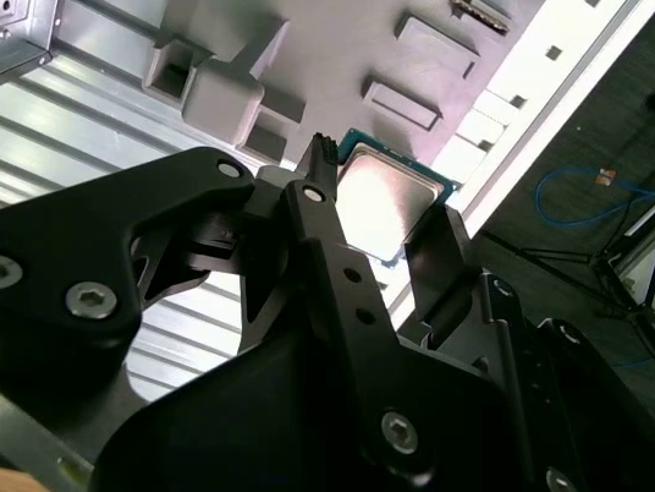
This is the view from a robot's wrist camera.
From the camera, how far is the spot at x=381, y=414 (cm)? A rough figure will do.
That's 7 centimeters.
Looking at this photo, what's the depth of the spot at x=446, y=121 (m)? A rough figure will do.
The depth is 0.35 meters.
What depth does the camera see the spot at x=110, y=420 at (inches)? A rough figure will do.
Around 3 inches.
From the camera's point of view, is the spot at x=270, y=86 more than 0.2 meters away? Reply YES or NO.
YES
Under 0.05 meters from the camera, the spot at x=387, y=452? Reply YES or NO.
NO
